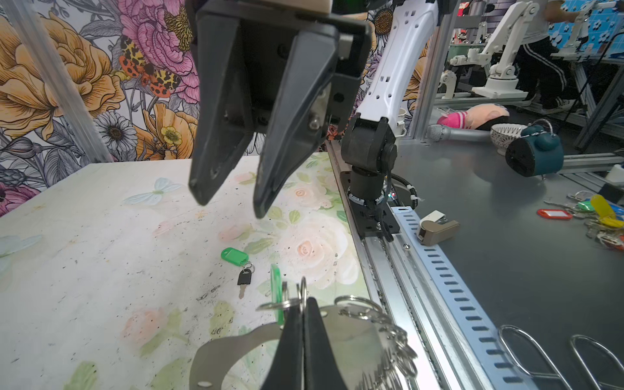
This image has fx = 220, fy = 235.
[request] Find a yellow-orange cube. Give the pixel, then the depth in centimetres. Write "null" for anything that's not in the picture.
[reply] null
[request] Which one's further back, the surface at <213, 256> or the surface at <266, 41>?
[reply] The surface at <213, 256>
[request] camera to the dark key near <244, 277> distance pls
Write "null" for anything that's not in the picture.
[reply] 31.4 centimeters
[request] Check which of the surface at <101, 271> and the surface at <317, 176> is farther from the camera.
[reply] The surface at <317, 176>
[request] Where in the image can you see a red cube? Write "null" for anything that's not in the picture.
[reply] null
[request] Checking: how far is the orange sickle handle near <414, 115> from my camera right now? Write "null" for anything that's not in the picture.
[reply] null
